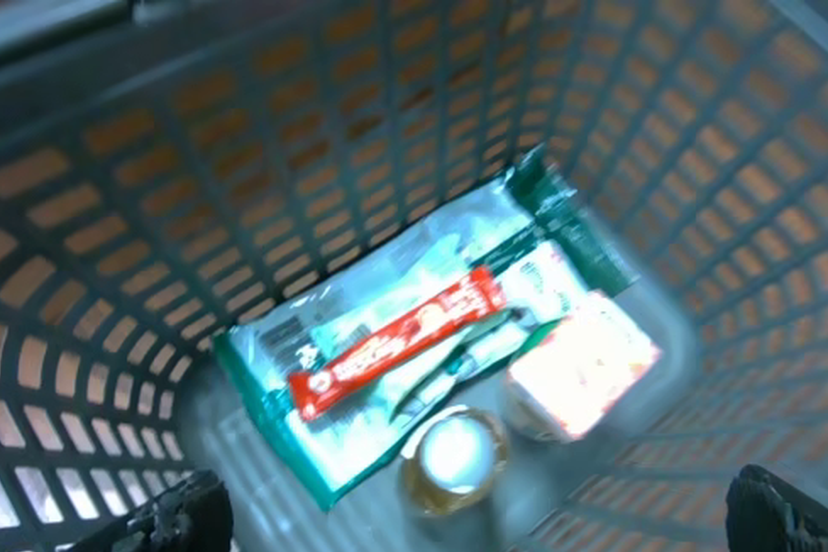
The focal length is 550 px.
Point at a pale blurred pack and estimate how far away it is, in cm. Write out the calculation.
Position in the image: (590, 366)
Edges: (542, 342), (610, 410)
Span in the image = √((610 - 542)² + (410 - 342)²) = 96 px
Physical span ≈ 5.2 cm
Distance = focal length · physical span / span in the image = 550 · 5.2 / 96 = 29.8 cm
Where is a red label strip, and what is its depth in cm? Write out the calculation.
Position in the image: (395, 346)
Edges: (295, 401), (497, 283)
Span in the image = √((497 - 295)² + (401 - 283)²) = 234 px
Physical span ≈ 15.4 cm
Distance = focal length · physical span / span in the image = 550 · 15.4 / 234 = 36.2 cm
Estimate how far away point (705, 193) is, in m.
0.361
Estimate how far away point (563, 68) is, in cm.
37.9
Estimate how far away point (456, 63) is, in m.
0.313
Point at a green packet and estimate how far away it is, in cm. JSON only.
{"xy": [444, 270], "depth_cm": 39.4}
